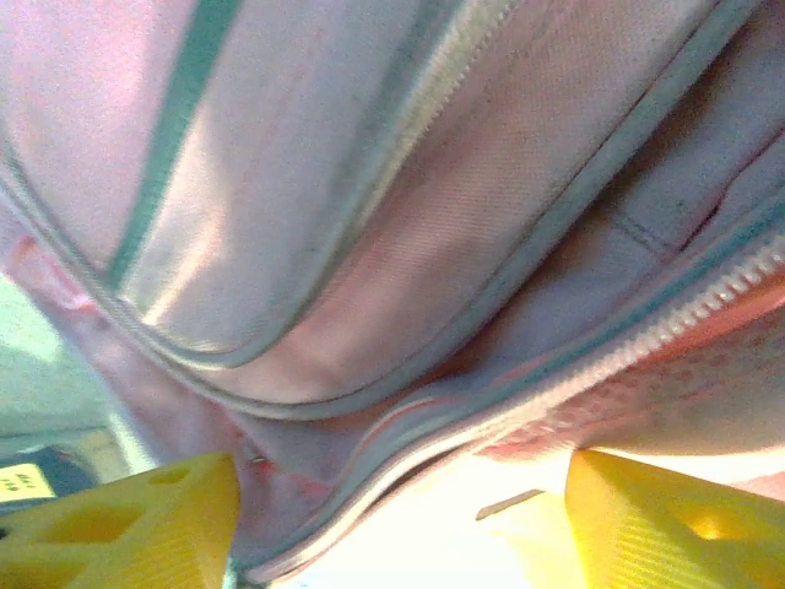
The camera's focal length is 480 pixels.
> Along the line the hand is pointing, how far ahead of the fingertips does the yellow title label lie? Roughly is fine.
around 19 centimeters
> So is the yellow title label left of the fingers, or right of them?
left
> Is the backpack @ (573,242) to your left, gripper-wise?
nope
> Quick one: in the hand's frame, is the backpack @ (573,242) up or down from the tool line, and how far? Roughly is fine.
4 centimeters up
